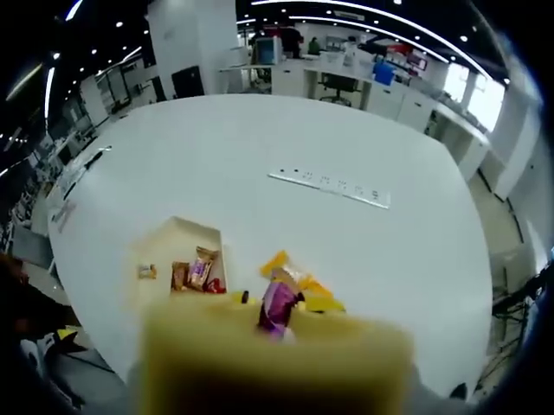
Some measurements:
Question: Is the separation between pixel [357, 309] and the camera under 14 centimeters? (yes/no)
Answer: no

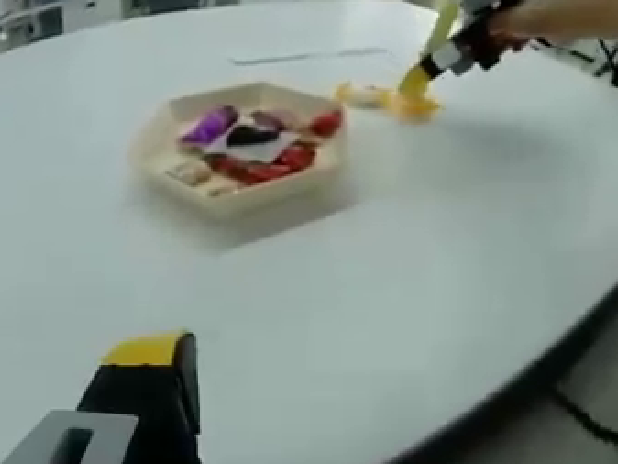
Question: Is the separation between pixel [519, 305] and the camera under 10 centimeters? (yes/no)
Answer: no

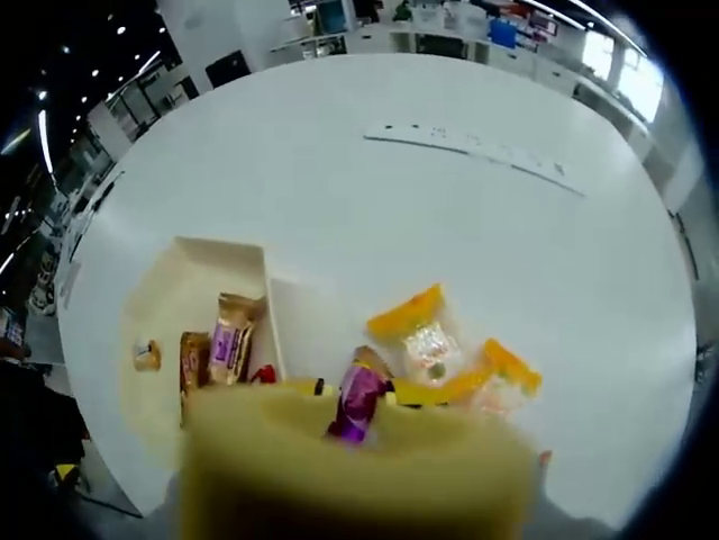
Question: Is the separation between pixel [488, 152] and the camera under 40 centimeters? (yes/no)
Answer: yes

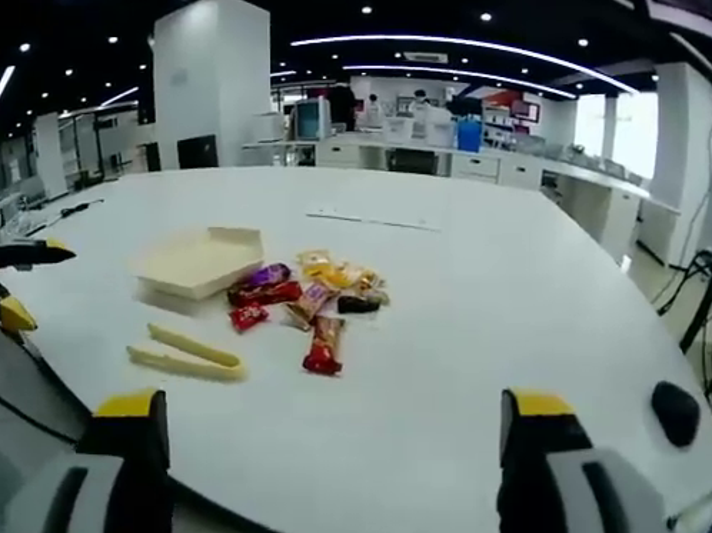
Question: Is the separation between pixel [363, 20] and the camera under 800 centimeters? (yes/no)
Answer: yes

